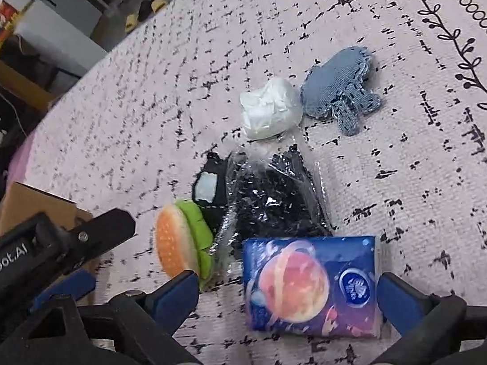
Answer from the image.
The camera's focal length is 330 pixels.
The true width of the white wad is 4.4 centimeters.
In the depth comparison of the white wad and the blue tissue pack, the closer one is the blue tissue pack.
